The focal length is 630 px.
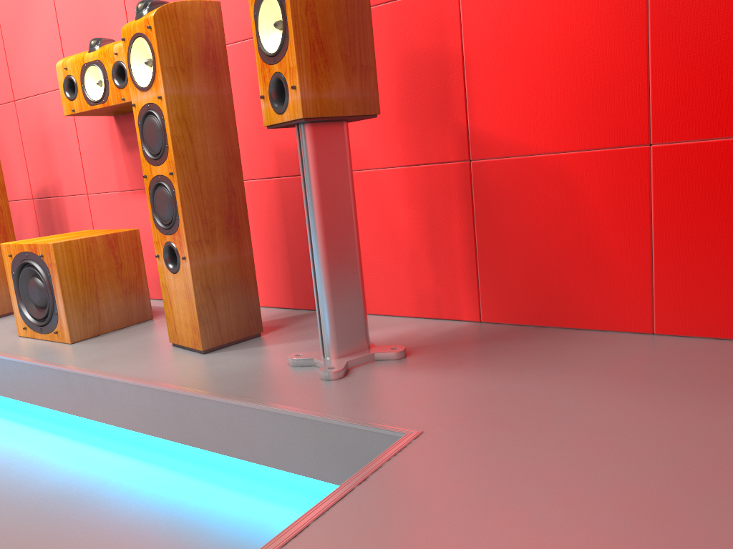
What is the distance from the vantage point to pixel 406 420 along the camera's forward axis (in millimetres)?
1302

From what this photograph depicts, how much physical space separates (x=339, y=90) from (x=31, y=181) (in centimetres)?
242

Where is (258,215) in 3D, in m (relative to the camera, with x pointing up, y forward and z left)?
(0.23, 2.43, 0.42)

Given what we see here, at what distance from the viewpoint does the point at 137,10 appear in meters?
1.83

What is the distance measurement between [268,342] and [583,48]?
1.23 meters

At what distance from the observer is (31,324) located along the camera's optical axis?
2346mm

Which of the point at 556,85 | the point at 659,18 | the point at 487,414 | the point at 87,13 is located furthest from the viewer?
the point at 87,13

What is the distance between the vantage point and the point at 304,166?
160cm

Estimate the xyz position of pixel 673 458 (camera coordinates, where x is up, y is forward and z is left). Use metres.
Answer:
(-0.30, 1.05, -0.51)

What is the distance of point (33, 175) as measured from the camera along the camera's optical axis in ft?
10.7

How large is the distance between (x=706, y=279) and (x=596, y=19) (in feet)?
2.36

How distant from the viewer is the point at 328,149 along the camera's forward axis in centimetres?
161

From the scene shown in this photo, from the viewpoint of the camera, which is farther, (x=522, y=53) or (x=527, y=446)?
(x=522, y=53)

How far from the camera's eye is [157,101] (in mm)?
1826

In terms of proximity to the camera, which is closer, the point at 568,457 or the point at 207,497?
the point at 568,457

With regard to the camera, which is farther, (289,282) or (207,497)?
(289,282)

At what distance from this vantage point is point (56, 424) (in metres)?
2.17

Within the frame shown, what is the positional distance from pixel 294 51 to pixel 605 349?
1060 mm

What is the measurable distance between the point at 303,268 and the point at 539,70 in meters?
1.08

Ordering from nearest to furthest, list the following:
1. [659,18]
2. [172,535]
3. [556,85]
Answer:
[172,535]
[659,18]
[556,85]

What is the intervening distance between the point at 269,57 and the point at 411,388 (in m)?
0.87

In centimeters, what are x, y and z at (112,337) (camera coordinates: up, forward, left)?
(-22, 227, 91)

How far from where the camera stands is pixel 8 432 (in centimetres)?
213
